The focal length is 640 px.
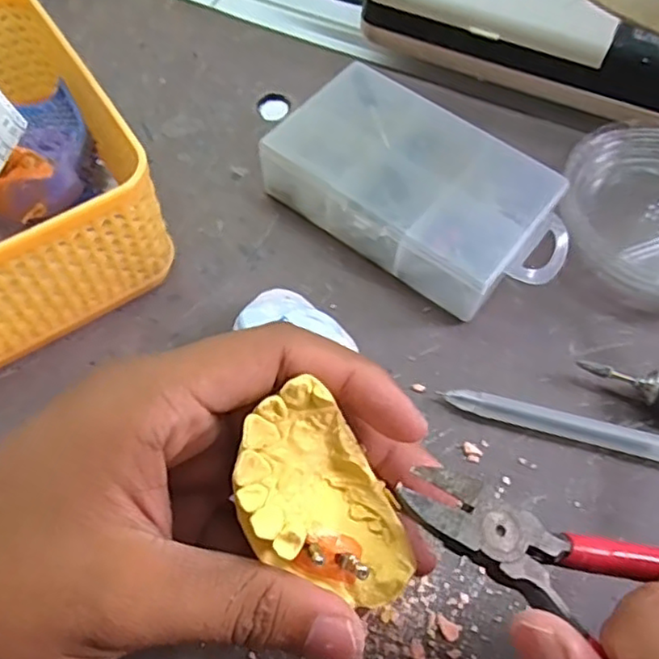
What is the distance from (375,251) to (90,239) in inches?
4.62

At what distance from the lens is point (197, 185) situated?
308 mm

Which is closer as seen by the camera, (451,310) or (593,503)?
(593,503)

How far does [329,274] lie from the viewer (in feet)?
0.936

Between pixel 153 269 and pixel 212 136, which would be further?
pixel 212 136

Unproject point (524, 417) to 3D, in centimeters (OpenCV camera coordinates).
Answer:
(7.6, 3.4, 25.0)

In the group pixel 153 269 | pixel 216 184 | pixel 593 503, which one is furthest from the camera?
pixel 216 184

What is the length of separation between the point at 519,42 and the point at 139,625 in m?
0.291

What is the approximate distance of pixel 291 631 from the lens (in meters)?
0.160

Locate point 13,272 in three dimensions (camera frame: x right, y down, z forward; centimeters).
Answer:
(-10.9, -2.0, 22.1)

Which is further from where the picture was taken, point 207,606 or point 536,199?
point 536,199

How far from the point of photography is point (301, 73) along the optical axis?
34.7 centimetres

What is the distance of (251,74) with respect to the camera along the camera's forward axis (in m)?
0.343

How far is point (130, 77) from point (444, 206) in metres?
0.186

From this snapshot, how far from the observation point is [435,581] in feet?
0.742

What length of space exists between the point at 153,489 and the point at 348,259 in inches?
6.18

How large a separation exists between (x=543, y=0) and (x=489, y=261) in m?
0.134

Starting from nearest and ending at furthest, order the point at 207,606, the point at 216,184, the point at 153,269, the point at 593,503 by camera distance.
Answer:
the point at 207,606, the point at 593,503, the point at 153,269, the point at 216,184

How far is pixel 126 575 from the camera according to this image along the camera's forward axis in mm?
148

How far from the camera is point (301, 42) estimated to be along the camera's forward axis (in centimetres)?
35.8

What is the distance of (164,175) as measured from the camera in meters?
0.311

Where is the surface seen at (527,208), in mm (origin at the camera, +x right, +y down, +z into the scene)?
(82, -50, 266)

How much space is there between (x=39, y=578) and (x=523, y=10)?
300 mm
